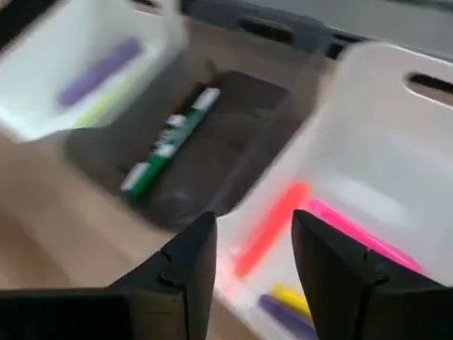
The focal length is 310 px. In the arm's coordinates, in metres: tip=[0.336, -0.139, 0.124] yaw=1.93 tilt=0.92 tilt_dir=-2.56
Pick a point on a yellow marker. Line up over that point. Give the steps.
Yellow marker: at (293, 298)
Going straight down, the gripper lands at: (295, 284)
Offset right in the picture ≈ -0.003 m
Offset up in the picture ≈ -0.010 m
Picture right, in the arm's axes = (cos(yaw), sin(yaw)) = (cos(1.93), sin(1.93)) = (-0.352, 0.936)
Picture up, in the arm's axes = (-sin(yaw), cos(yaw)) = (-0.936, -0.352)
Move = offset right × picture right + offset up × picture up = -0.003 × (-0.352, 0.936) + (-0.010) × (-0.936, -0.352) = (0.010, 0.001) m
Goal = tip + move = (0.336, -0.139) + (0.010, 0.001) = (0.346, -0.138) m
Distance to move = √(0.010² + 0.001²) = 0.010 m
Lined up already (within 0.02 m)? 0.010 < 0.02, so yes
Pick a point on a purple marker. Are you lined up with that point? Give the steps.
Purple marker: at (87, 83)
Going straight down, the gripper lands at: (295, 284)
Offset right in the picture ≈ -0.226 m
Offset up in the picture ≈ 0.243 m
Picture right, in the arm's axes = (cos(yaw), sin(yaw)) = (cos(1.93), sin(1.93)) = (-0.352, 0.936)
Picture up, in the arm's axes = (-sin(yaw), cos(yaw)) = (-0.936, -0.352)
Move = offset right × picture right + offset up × picture up = -0.226 × (-0.352, 0.936) + 0.243 × (-0.936, -0.352) = (-0.148, -0.297) m
Goal = tip + move = (0.336, -0.139) + (-0.148, -0.297) = (0.188, -0.436) m
Distance to move = √((-0.148)² + (-0.297)²) = 0.332 m
Lined up (within 0.02 m)? 0.332 ≥ 0.02, so no
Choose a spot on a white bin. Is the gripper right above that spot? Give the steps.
White bin: at (73, 38)
Going straight down, the gripper lands at: (295, 284)
Offset right in the picture ≈ -0.222 m
Offset up in the picture ≈ 0.274 m
Picture right, in the arm's axes = (cos(yaw), sin(yaw)) = (cos(1.93), sin(1.93)) = (-0.352, 0.936)
Picture up, in the arm's axes = (-sin(yaw), cos(yaw)) = (-0.936, -0.352)
Move = offset right × picture right + offset up × picture up = -0.222 × (-0.352, 0.936) + 0.274 × (-0.936, -0.352) = (-0.178, -0.304) m
Goal = tip + move = (0.336, -0.139) + (-0.178, -0.304) = (0.158, -0.443) m
Distance to move = √((-0.178)² + (-0.304)²) = 0.352 m
Lined up (within 0.02 m)? 0.352 ≥ 0.02, so no
